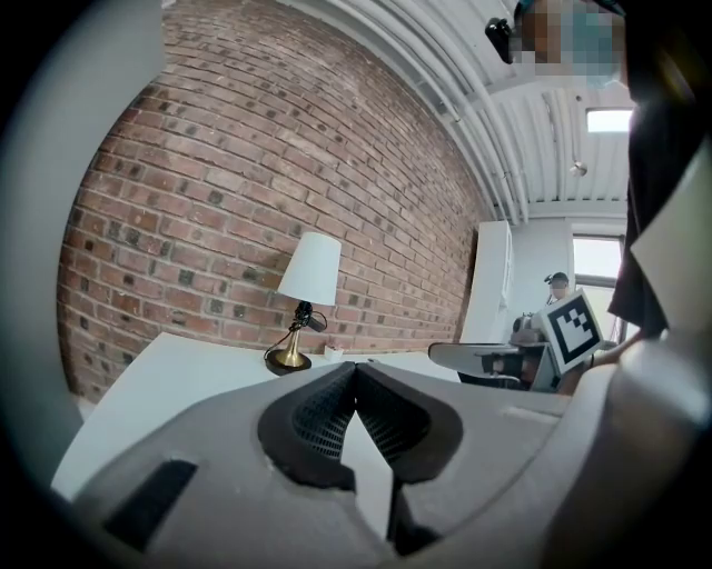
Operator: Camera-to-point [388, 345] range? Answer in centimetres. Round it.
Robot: 82 cm
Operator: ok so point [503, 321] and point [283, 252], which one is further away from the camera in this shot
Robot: point [503, 321]
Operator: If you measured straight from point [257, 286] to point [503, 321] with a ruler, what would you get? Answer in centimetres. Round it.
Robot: 229 cm
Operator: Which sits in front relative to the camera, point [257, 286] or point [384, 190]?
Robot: point [257, 286]
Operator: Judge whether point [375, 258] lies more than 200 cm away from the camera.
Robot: no
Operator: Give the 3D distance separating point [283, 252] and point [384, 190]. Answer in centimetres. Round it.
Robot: 53 cm
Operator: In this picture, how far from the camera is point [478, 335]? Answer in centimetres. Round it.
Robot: 121 cm
